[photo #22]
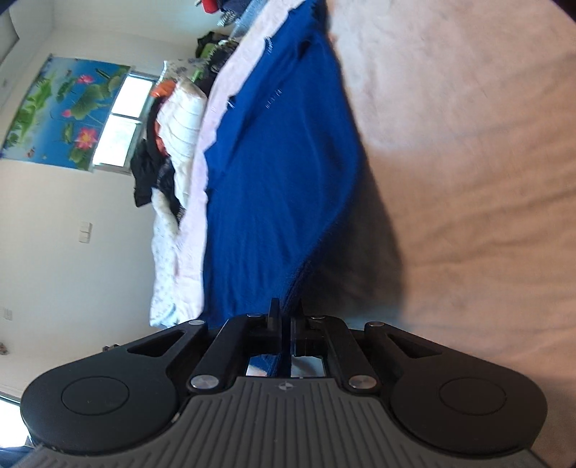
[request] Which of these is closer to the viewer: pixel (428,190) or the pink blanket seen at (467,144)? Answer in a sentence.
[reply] Comparing pixel (428,190) and the pink blanket seen at (467,144), the smaller distance from the camera belongs to the pink blanket seen at (467,144).
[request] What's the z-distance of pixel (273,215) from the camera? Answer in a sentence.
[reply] In this image, the depth of pixel (273,215) is roughly 29.5 cm.
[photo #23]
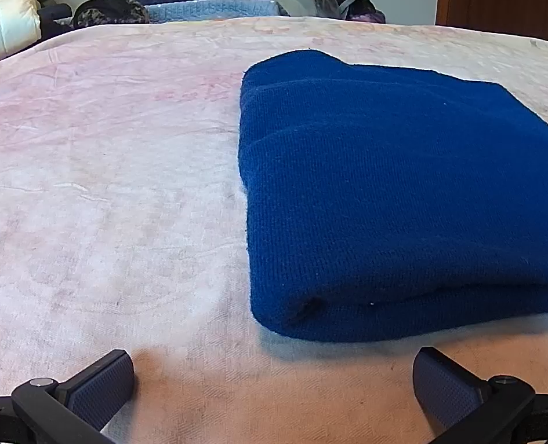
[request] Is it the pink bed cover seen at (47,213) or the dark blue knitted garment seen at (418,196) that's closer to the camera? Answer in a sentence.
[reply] Weighing the pink bed cover seen at (47,213) against the dark blue knitted garment seen at (418,196) for camera distance, the nearer is the dark blue knitted garment.
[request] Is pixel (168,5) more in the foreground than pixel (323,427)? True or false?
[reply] False
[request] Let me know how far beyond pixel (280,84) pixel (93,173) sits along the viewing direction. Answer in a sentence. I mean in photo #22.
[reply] From the camera, pixel (93,173) is more distant than pixel (280,84) by 149.7 cm.
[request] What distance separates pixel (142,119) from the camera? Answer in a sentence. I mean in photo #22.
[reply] From the look of it, pixel (142,119) is 210.3 cm from the camera.
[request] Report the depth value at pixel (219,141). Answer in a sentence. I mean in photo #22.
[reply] The distance between the lens and pixel (219,141) is 55.5 cm.
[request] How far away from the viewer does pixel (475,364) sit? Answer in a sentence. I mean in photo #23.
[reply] In camera coordinates, pixel (475,364) has a depth of 14.5 cm.
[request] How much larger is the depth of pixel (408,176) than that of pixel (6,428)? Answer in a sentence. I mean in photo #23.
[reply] Along the optical axis, pixel (408,176) lies beyond pixel (6,428) by 11.0 cm.
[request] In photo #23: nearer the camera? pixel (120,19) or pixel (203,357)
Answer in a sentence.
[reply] The nearer to the camera, of pixel (120,19) and pixel (203,357), is pixel (203,357).
